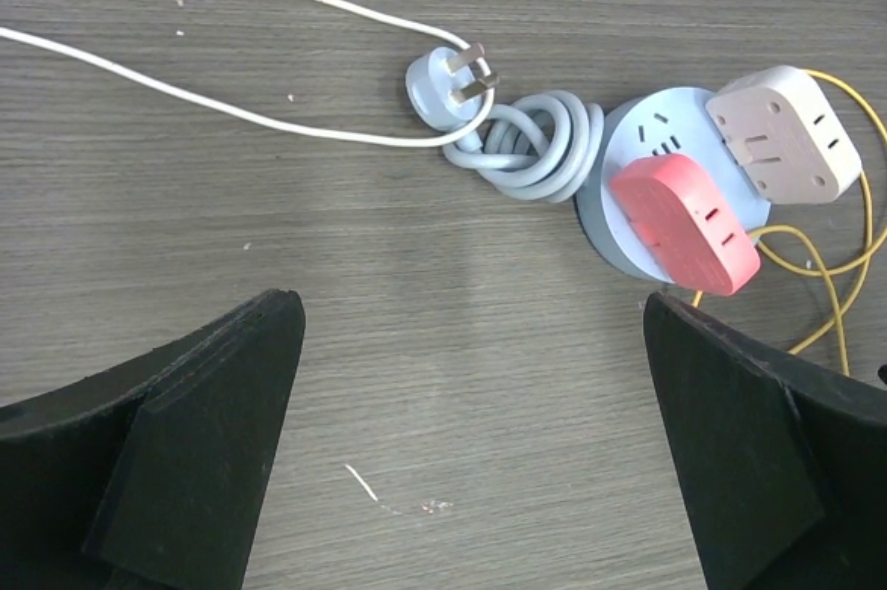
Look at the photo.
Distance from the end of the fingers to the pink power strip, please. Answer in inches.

4.9 inches

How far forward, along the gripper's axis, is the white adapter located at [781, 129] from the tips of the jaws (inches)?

4.6 inches

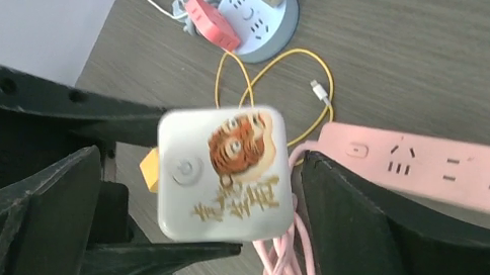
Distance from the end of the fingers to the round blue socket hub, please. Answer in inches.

12.3 inches

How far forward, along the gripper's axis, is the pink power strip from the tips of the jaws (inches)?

2.1 inches

